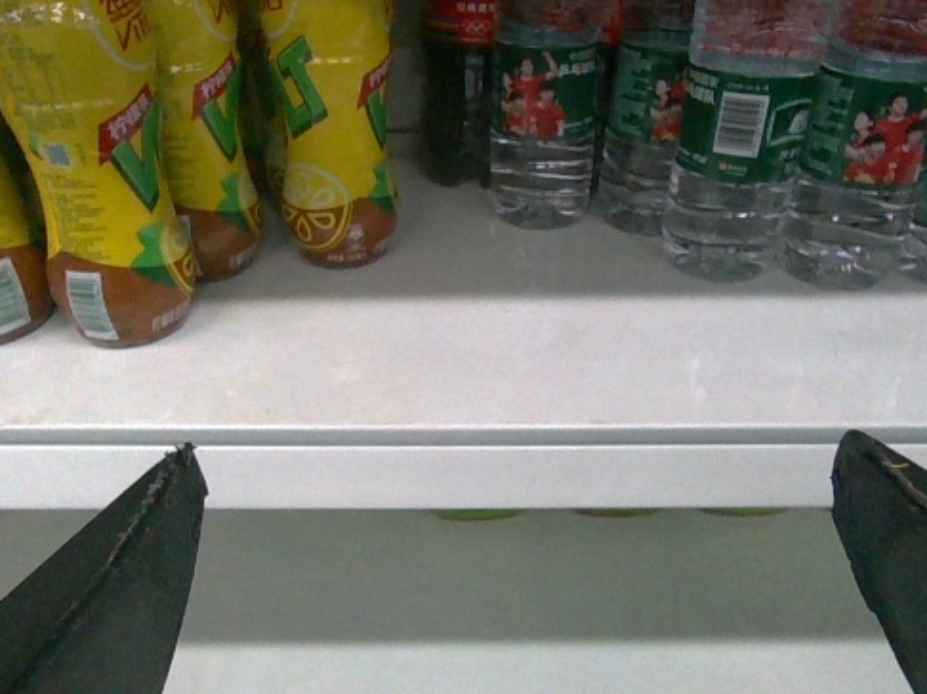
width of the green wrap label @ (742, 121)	6.0 centimeters
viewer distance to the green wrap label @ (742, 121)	38.3 centimeters
